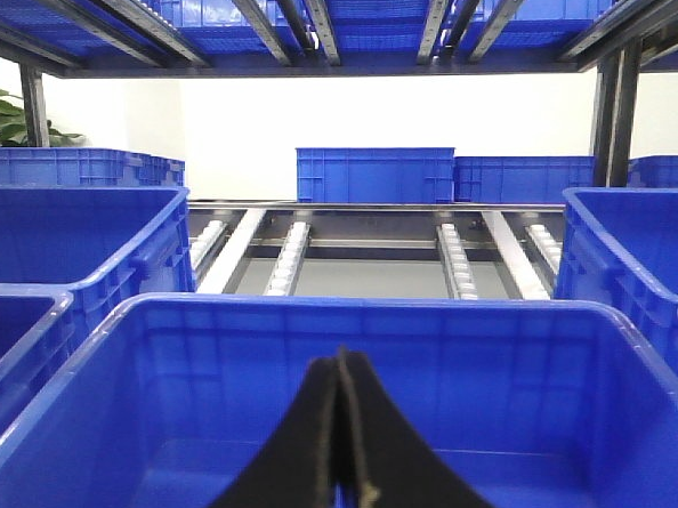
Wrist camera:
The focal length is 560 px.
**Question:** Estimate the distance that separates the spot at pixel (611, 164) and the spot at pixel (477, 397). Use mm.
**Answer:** 1520

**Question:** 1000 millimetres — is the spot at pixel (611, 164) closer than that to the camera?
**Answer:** no

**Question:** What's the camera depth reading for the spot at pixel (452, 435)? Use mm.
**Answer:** 540

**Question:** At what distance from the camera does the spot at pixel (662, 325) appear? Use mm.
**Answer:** 511

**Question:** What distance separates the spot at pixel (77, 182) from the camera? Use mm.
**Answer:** 1589

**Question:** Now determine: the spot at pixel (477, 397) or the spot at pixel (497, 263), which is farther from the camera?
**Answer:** spot at pixel (497, 263)

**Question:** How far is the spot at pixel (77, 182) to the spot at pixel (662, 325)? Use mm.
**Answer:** 1516

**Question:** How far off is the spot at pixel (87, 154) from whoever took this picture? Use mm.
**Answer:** 1568

